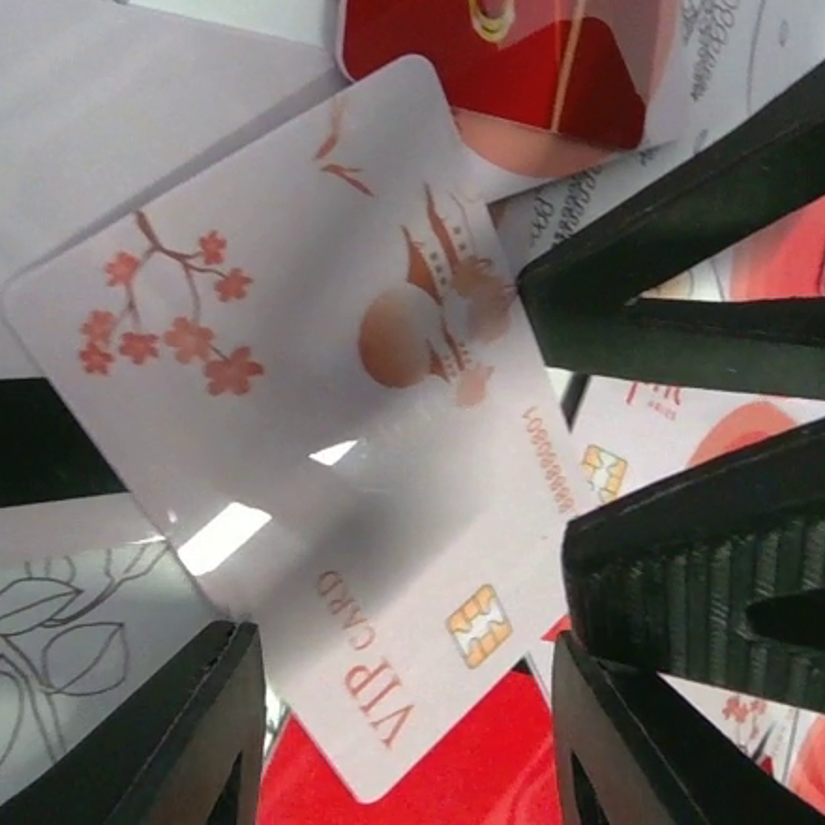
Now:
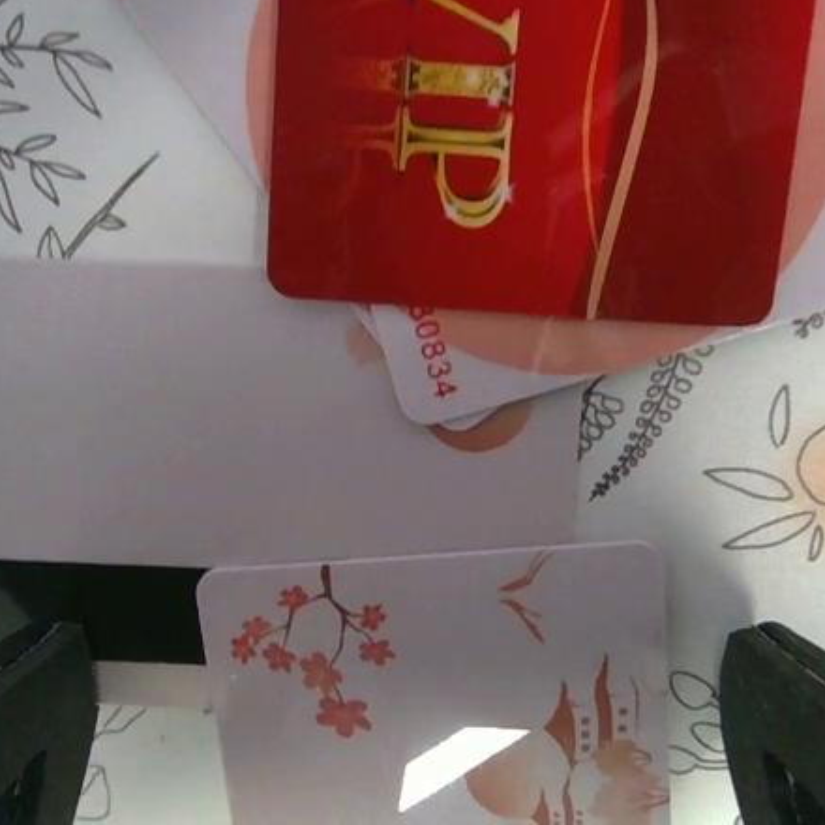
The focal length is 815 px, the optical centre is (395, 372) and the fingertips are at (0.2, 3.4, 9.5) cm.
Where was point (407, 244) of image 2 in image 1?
[446, 43]
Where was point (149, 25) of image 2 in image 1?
out of view
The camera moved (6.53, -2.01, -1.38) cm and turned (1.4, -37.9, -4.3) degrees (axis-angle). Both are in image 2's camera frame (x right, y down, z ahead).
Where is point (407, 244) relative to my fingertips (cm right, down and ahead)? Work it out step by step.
In image 1: (446, 43)
Lens distortion: small
Without the rotation = (446, 43) rotated by (-1.4, 37.9, 4.3) degrees = (1148, -11)
Parallax in x = 1148 - 407 = 741 px
Pixels from centre = 1148 - 395 = 753 px
Depth = (focal length × move right - pixels from centre × move ahead) / parallax = (815 × 6.53 - 753 × (-1.38)) / 741 = (5321.95 - (-1039.14)) / 741 = 6361.09 / 741 = 8.6 cm
Right of the camera = (x - centre x) × depth / focal length = (407 - 395) × 8.6 / 815 = 0.1 cm
Down from the camera = (y - centre y) × depth / focal length = (244 - 372) × 8.6 / 815 = -1.4 cm
From the fingertips = (right, down, depth) - fingertips = (0.1, -1.4, 8.6) - (0.2, 3.4, 9.5) = (-0.1, -4.8, -0.9) cm
Would closing now pinch that exact spot? no
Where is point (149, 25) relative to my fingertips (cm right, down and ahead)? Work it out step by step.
In image 1: out of view, so can't triangulate
Estimated depth ≈ 8.4 cm
Right of the camera = (x - centre x) × depth / focal length = (149 - 395) × 8.4 / 815 = -2.5 cm
Down from the camera = (y - centre y) × depth / focal length = (25 - 372) × 8.4 / 815 = -3.6 cm
From the fingertips = (right, down, depth) - fingertips = (-2.5, -3.6, 8.4) - (0.2, 3.4, 9.5) = (-2.7, -7.0, -1.1) cm
Would closing now pinch that exact spot? no
